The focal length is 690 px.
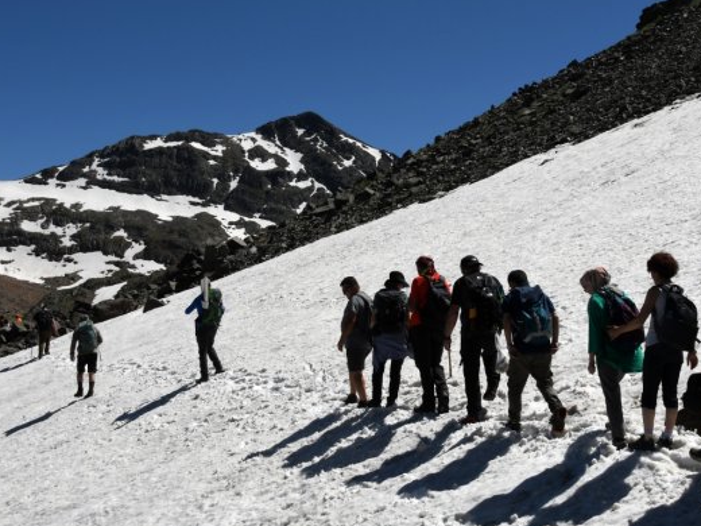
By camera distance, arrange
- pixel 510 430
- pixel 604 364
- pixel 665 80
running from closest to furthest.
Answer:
pixel 604 364 < pixel 510 430 < pixel 665 80

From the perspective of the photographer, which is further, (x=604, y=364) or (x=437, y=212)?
(x=437, y=212)

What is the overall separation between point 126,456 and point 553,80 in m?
48.9

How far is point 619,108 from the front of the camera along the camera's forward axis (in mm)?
39413

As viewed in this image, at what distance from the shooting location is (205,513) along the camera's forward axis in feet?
33.1

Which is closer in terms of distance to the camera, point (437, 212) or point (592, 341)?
point (592, 341)

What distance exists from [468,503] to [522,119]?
43.1 m

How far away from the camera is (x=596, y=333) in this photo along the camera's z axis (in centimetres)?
785

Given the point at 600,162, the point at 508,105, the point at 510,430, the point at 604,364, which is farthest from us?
the point at 508,105

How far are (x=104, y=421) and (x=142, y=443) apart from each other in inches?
117

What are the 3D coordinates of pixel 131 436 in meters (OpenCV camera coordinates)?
(-4.61, 3.66, 14.93)

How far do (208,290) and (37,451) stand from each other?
16.8ft

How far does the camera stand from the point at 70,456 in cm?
1486

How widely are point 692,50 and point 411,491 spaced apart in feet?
144

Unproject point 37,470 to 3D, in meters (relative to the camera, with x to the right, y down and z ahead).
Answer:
(-6.42, 4.25, 14.64)

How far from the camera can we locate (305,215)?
48.2 m

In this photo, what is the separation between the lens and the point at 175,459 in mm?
12741

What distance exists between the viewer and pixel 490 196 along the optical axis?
3224 centimetres

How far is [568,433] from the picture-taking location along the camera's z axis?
350 inches

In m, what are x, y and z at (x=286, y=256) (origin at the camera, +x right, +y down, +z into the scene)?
(-3.28, -0.32, 35.81)

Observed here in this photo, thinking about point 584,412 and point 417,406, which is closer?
point 584,412

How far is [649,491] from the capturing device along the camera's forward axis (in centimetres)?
687

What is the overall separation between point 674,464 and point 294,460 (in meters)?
5.84
